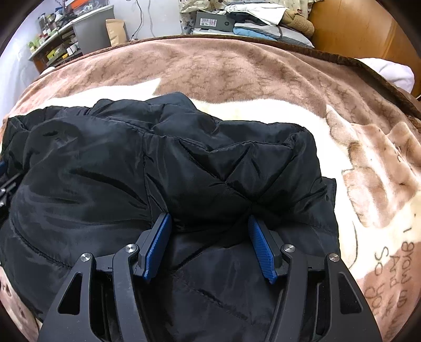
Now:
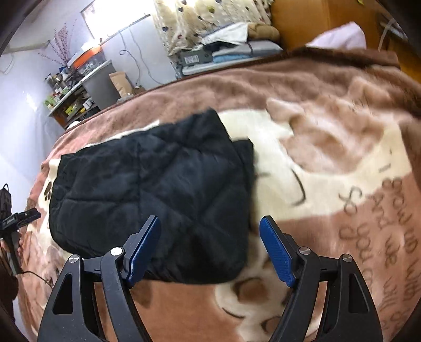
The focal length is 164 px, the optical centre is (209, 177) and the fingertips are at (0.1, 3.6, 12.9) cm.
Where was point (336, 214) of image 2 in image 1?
[369, 274]
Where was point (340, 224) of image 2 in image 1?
[368, 284]
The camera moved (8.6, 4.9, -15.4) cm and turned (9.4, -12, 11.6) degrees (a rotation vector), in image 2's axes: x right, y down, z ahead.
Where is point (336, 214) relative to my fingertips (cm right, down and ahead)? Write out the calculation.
Same point in image 1: (369, 274)
Lens distortion: too large to triangulate
Estimated depth ~ 19.3 cm
Right of the camera ~ 19.9 cm
Down from the camera ~ 5.7 cm
From the fingertips = (right, down, depth) - fingertips = (19.9, 5.7, 19.3) - (0.1, 3.6, 12.9) = (19.8, 2.1, 6.4) cm
Would closing now pinch that exact spot? no
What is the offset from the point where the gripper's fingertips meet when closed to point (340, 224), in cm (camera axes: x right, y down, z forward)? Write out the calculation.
Same point in image 1: (368, 284)
Lens distortion: too large to triangulate
Estimated depth ~ 18.3 cm
Right of the camera ~ 20.1 cm
Down from the camera ~ 7.1 cm
From the fingertips = (right, down, depth) - fingertips = (20.1, 7.1, 18.3) - (0.1, 3.6, 12.9) = (20.0, 3.5, 5.4) cm
Would closing now pinch that exact spot? no
